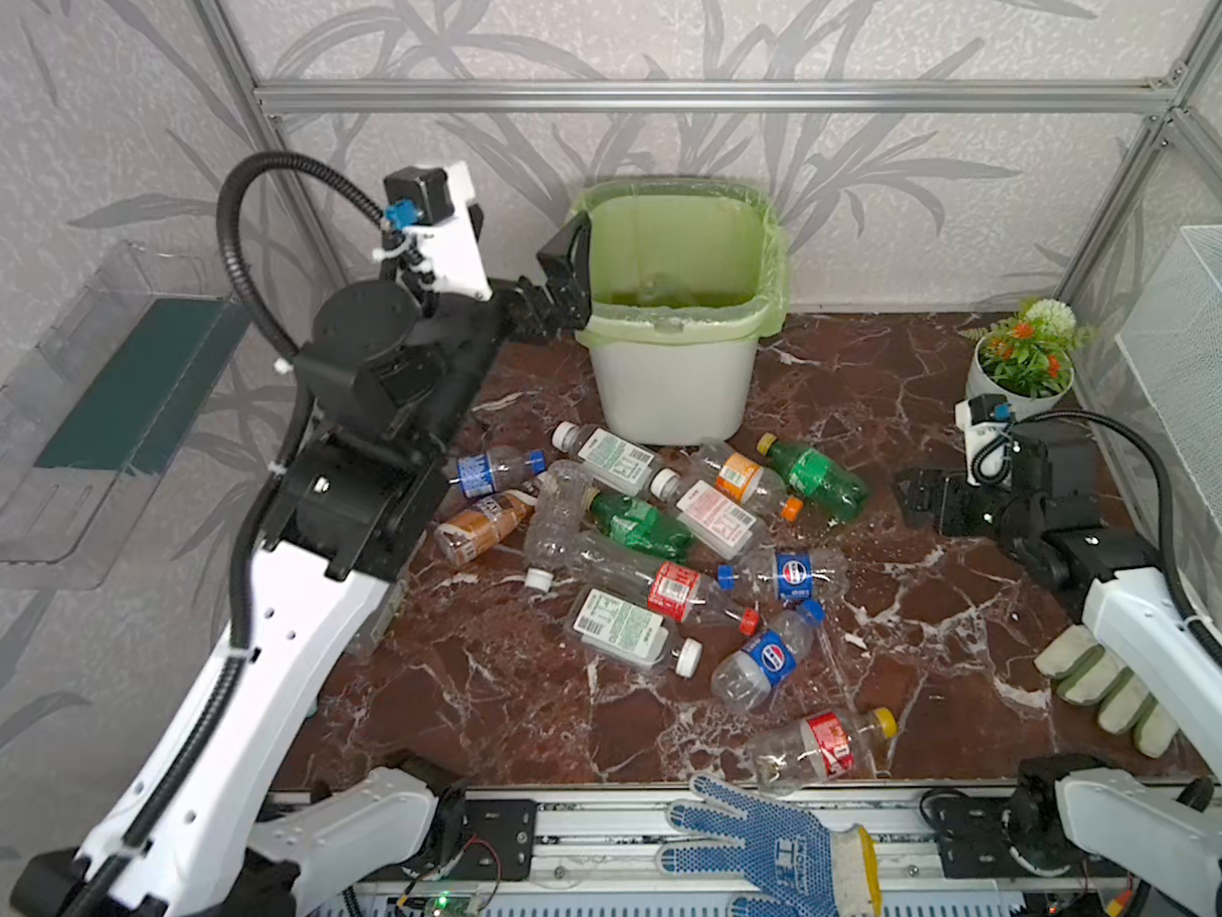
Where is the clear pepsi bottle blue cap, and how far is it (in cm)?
(766, 663), 81.9 cm
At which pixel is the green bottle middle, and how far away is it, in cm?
(638, 525), 94.7 cm
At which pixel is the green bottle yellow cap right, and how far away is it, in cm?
(838, 494), 96.1 cm
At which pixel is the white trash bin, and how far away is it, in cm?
(649, 393), 99.3 cm
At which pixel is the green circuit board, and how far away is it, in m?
(443, 903), 0.720 m
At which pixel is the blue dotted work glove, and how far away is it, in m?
(822, 874), 0.725 m
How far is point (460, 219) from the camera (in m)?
0.476
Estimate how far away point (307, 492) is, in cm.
43.8
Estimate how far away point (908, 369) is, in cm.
117.2
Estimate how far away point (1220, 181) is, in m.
0.899
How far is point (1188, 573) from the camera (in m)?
0.966
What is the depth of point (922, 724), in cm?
83.3
